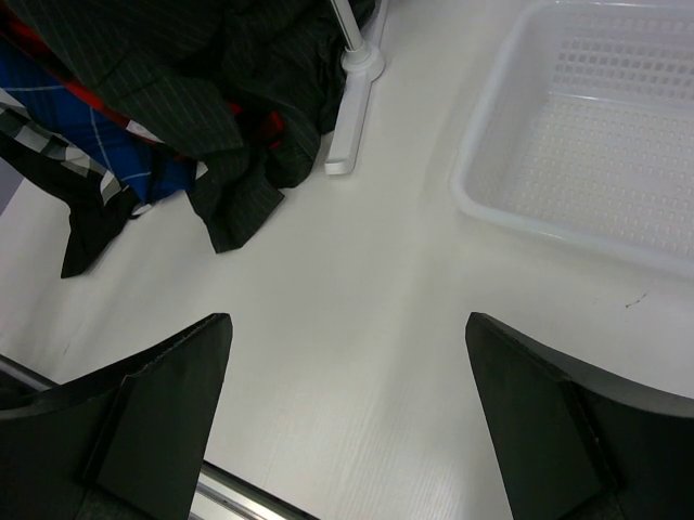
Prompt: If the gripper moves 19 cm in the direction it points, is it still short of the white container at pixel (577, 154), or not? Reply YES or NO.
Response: YES

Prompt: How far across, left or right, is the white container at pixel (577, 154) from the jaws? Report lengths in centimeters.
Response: 25.6 cm to the right

